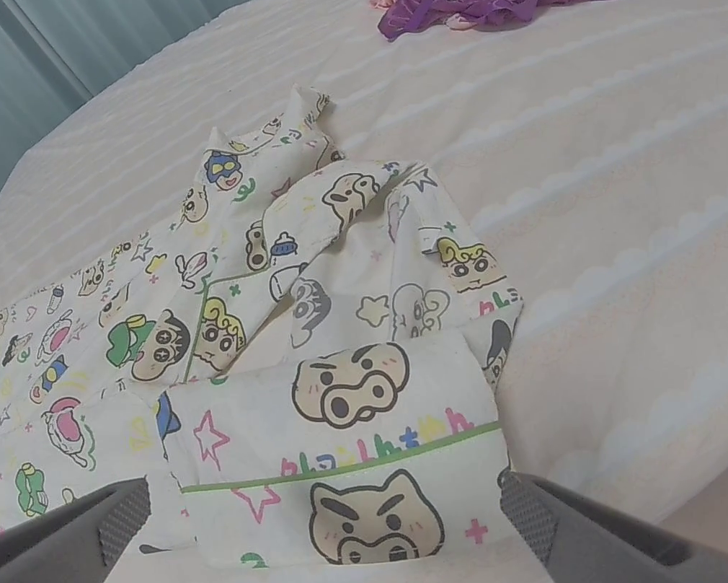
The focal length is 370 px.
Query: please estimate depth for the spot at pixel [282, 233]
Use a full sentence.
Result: Seen from the camera, the spot at pixel [282, 233] lies at a depth of 25.3 centimetres.
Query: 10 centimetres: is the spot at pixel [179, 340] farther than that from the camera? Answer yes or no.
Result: yes
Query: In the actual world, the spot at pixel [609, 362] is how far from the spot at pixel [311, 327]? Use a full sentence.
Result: From the spot at pixel [609, 362] to the spot at pixel [311, 327] it is 15.8 centimetres.
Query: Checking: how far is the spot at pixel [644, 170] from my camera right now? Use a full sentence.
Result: The photo places the spot at pixel [644, 170] at a depth of 22.2 centimetres.
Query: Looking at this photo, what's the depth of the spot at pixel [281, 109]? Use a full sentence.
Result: From the viewpoint of this photo, the spot at pixel [281, 109] is 41.3 centimetres away.
